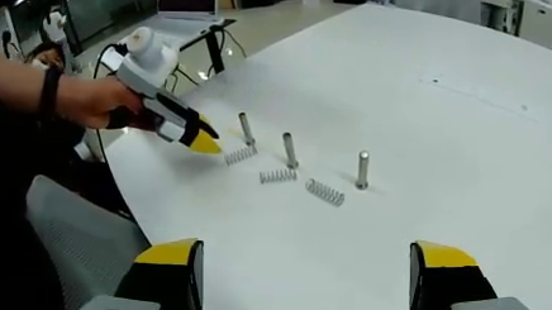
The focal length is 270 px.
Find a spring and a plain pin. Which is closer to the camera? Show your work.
Spring: at (317, 187), depth: about 35.0 cm
Plain pin: at (243, 118), depth: about 40.4 cm
Depths: 35.0 < 40.4
Closer: spring
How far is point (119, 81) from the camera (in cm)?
27.6
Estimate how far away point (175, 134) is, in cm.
32.8
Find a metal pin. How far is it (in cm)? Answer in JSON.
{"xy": [361, 184], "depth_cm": 33.7}
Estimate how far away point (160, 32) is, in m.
0.589
